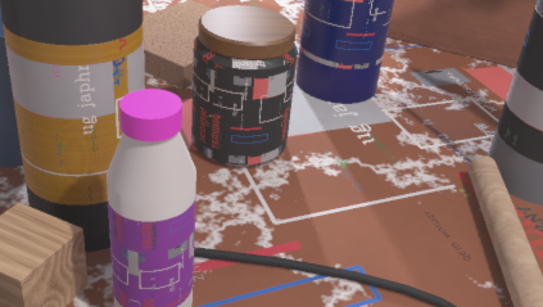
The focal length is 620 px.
The camera's distance to the jar seen at (243, 84) comes out to 46.9 cm.
The z-distance from the camera to pixel (164, 21) is 68.8 cm.
The real-world distance between pixel (283, 89) and the block seen at (21, 269) is approximately 22.7 cm.
The distance from the camera to the block seen at (21, 269) is 34.9 cm.
Pixel (4, 84) appears at a camera distance of 44.8 cm.
